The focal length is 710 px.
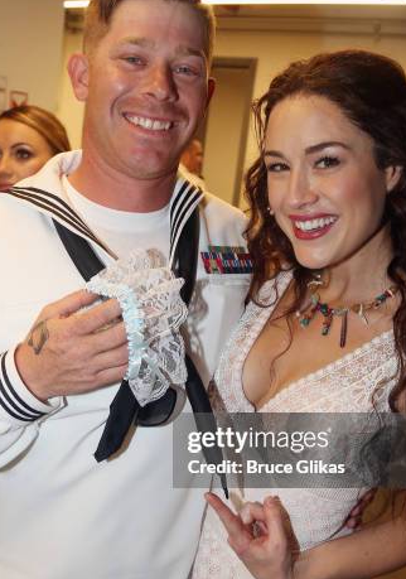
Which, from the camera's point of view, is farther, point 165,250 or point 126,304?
point 165,250

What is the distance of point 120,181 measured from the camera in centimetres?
169

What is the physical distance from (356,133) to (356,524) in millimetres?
859

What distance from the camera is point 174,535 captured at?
1.58 m

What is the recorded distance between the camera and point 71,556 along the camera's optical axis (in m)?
1.50

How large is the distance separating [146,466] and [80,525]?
0.19m

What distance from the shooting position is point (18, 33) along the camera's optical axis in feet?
13.3

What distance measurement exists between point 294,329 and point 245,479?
38 cm

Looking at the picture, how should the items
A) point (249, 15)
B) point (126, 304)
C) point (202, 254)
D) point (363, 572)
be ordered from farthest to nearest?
point (249, 15) → point (202, 254) → point (363, 572) → point (126, 304)

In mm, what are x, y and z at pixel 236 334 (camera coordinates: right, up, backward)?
(82, -111, -1732)

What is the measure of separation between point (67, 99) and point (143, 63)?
291 inches

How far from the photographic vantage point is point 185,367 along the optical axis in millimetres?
1358

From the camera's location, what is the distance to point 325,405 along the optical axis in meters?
1.50

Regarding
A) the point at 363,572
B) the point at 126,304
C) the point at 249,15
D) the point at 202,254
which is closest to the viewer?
the point at 126,304

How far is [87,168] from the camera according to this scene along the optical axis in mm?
1736

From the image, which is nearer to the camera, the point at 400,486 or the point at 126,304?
the point at 126,304

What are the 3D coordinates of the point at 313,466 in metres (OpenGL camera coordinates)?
(0.24, -0.38, -1.52)

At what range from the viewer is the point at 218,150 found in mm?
8448

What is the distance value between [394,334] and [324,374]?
6.8 inches

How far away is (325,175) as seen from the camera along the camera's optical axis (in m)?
1.53

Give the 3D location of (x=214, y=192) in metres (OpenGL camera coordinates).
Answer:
(0.14, 1.16, -8.53)

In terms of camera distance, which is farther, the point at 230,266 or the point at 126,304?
the point at 230,266

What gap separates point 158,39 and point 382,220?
66 centimetres
